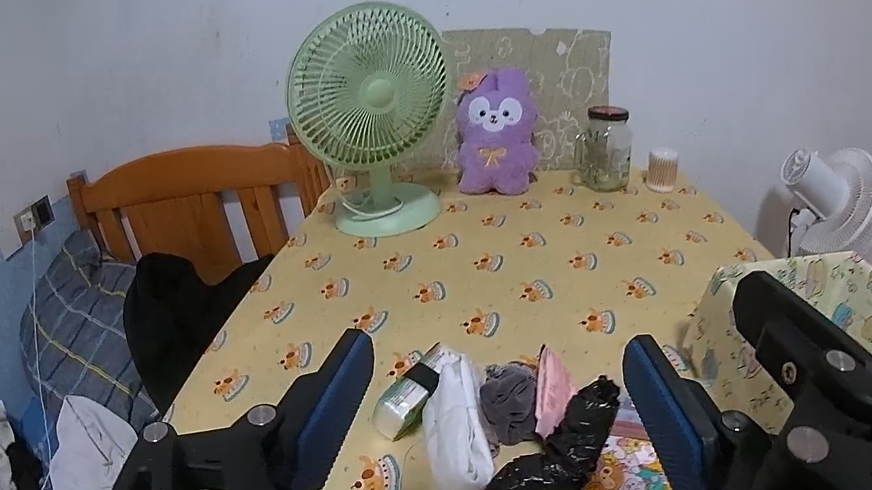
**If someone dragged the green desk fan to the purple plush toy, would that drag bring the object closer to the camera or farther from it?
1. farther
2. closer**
1

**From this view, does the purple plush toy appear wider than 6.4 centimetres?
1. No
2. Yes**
2

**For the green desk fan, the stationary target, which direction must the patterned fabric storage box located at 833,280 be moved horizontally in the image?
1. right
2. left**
2

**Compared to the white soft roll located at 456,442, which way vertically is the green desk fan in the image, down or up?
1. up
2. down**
1

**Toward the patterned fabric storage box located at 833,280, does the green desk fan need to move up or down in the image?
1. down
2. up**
1

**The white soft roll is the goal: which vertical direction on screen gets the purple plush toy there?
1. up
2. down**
2

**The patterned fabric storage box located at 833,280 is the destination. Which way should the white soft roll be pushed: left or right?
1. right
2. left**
1

